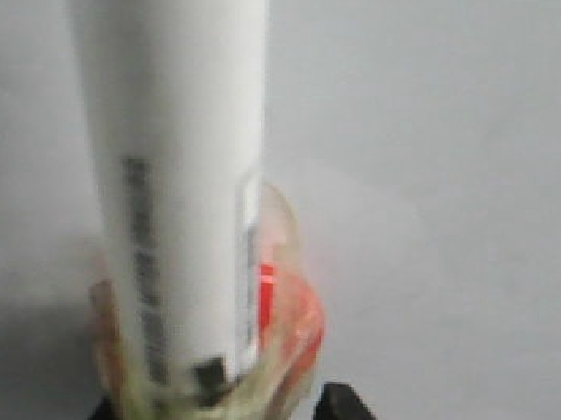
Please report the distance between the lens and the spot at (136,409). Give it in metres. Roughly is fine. 0.08 metres.
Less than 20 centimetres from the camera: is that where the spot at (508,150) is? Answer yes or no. Yes.
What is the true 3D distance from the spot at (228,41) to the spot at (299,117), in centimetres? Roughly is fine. 3 centimetres.
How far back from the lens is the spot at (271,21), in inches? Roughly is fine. 3 inches.
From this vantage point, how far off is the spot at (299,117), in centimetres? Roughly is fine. 9 centimetres.
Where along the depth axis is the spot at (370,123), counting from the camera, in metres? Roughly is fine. 0.10 metres.
